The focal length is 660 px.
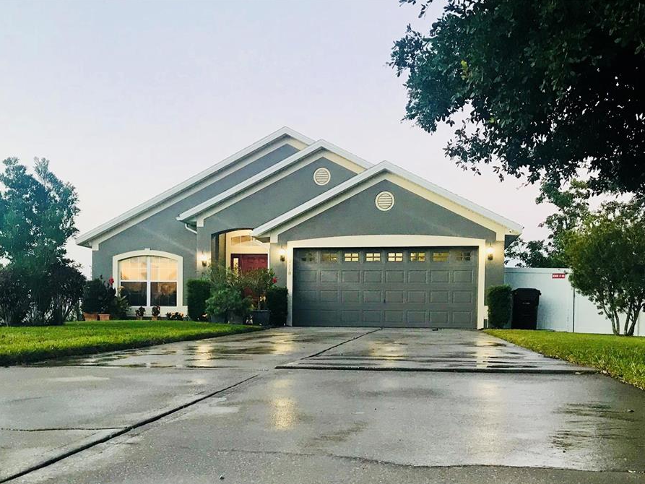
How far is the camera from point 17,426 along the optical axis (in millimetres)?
5219

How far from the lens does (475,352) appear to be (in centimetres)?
1132

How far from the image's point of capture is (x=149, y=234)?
970 inches

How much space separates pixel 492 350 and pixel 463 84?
15.7ft

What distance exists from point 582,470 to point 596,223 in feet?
55.3

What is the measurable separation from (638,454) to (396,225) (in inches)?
642

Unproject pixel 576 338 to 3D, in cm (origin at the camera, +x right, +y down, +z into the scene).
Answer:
(576, 218, 1492)

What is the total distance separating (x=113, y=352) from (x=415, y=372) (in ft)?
18.0

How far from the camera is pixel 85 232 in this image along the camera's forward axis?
24260 millimetres

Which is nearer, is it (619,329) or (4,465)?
(4,465)

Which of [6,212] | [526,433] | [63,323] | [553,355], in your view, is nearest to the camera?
[526,433]

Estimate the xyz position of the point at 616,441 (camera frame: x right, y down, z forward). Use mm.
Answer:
(2117, 1433, 4736)

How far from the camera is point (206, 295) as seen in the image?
68.4 ft

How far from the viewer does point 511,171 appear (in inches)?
472

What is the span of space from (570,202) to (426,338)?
19.2 m

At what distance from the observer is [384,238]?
20548mm

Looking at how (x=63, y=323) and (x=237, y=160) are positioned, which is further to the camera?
(x=237, y=160)

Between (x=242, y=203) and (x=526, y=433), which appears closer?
(x=526, y=433)

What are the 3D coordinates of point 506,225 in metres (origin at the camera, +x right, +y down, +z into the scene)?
(5.51, -0.51, 19.74)

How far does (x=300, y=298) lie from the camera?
21.2 m

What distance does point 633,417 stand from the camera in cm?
558

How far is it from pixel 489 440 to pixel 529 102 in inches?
218

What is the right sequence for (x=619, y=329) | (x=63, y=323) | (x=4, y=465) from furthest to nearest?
1. (x=619, y=329)
2. (x=63, y=323)
3. (x=4, y=465)
